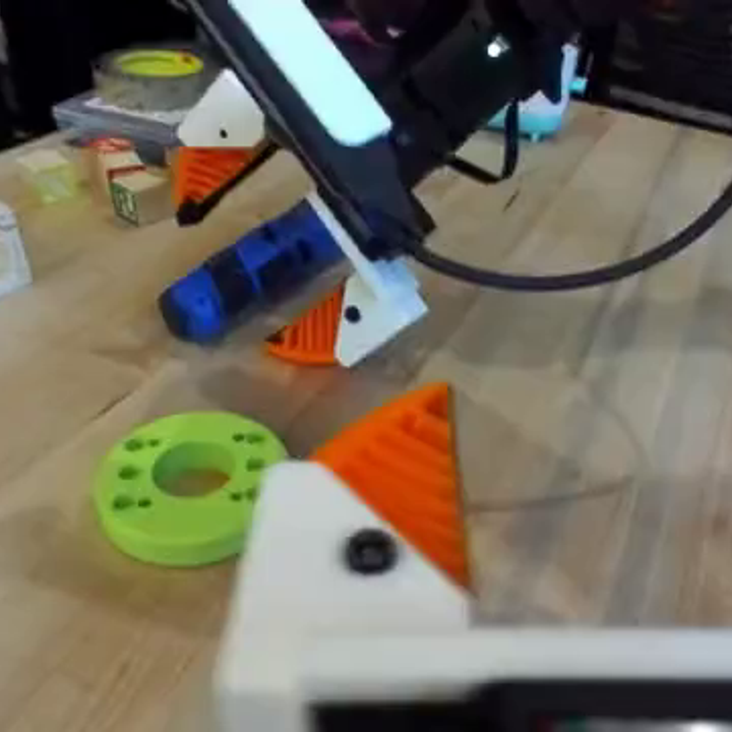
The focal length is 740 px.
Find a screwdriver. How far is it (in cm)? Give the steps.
Position in the image: (255, 275)
Opposite edges: (226, 246), (269, 310)
Size in the image = √((269 − 226)² + (310 − 246)²) = 77 px
True size ≈ 5.1 cm
Depth = focal length × true size / size in the image = 740 × 5.1 / 77 = 49.0 cm
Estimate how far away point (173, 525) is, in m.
0.326
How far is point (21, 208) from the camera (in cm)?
58.0
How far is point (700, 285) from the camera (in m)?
0.592
